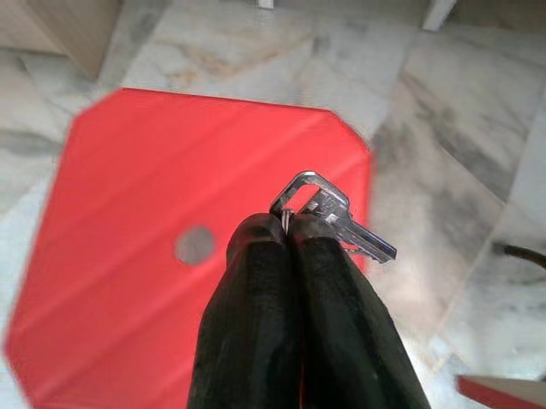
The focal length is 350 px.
### The surface at x=397, y=154 is how far from the camera? (Unit: centimeters) Number only.
76.0

### In this picture, how far from the camera is the surface at x=128, y=92? (Unit: centimeters) Number only.
30.7

### Nearer to camera: the surface at x=410, y=258, or the surface at x=202, y=30?
surface at x=410, y=258

### The surface at x=82, y=75 and the surface at x=111, y=274: which of them is farther from the lens?
surface at x=82, y=75

### The surface at x=453, y=308 is how far from the camera? (Unit: centimeters) Number only.
68.2

